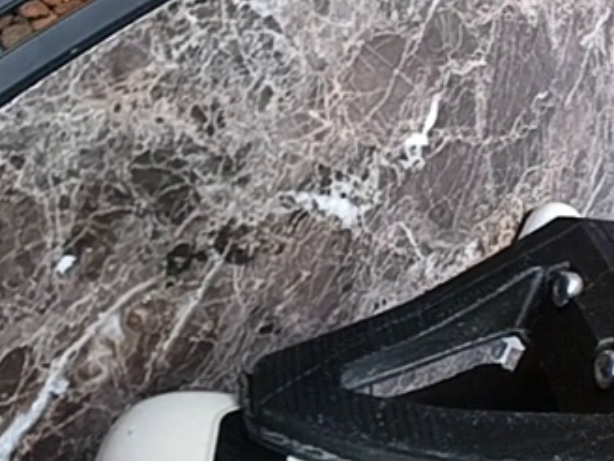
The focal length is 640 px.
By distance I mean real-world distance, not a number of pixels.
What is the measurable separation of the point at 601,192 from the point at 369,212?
0.587ft

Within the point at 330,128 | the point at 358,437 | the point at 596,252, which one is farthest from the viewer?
the point at 330,128

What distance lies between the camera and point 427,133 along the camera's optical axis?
0.231 m

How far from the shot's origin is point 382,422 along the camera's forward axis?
0.327 ft

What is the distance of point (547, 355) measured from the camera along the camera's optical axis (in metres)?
0.122

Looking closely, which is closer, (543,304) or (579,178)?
(543,304)

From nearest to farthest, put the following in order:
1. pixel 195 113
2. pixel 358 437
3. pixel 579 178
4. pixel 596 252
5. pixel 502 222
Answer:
pixel 358 437 < pixel 596 252 < pixel 195 113 < pixel 502 222 < pixel 579 178

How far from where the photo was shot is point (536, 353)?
12.7 cm

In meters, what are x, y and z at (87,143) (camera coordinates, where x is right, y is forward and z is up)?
(-0.055, 0.153, 0.022)

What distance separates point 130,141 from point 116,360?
0.192ft

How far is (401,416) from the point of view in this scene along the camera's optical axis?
100 mm

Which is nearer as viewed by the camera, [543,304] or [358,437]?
[358,437]

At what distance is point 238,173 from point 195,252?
2.6 centimetres

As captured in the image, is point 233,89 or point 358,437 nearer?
point 358,437

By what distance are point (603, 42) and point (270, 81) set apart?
226 mm

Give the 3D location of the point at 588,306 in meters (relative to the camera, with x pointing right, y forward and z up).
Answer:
(0.054, 0.114, -0.014)

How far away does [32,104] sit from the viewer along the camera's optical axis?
0.470 feet

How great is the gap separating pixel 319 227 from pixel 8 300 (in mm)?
98

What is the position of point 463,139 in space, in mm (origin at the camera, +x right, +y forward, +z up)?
(61, 244, 35)

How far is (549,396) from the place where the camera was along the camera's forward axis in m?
0.126

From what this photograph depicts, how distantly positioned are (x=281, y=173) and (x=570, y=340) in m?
0.103

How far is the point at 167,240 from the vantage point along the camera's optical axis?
17.0 cm

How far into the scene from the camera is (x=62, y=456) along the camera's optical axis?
0.157m
